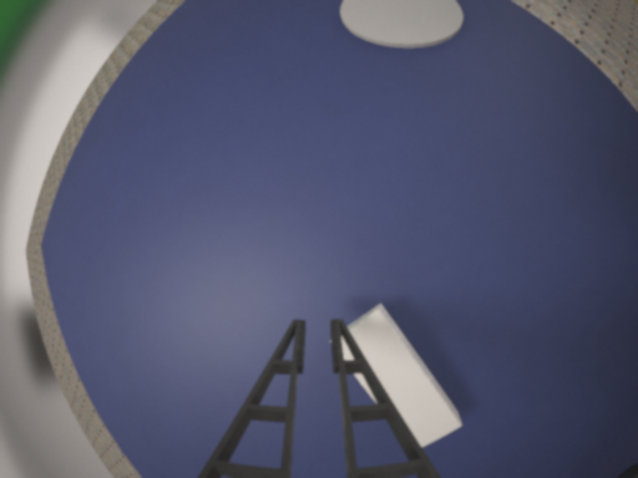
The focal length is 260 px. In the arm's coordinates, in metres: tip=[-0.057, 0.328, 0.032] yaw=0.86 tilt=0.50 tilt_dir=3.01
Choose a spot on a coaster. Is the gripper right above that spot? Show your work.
Coaster: pixel (403, 21)
Spot straight below the gripper: (330, 313)
Error right in the image ≈ 0.061 m
Error up in the image ≈ 0.204 m
Image right, in the arm's axes = (cos(yaw), sin(yaw)) = (cos(0.86), sin(0.86)) = (0.652, 0.758)
Image up, in the arm's axes = (-sin(yaw), cos(yaw)) = (-0.758, 0.652)
Move = error right × image right + error up × image up = 0.061 × (0.652, 0.758) + 0.204 × (-0.758, 0.652) = (-0.115, 0.179) m
Target = tip + move = (-0.057, 0.328) + (-0.115, 0.179) = (-0.172, 0.507) m
Length of the move = √((-0.115)² + 0.179²) = 0.213 m
Lined up (within 0.02 m)? 0.213 ≥ 0.02, so no
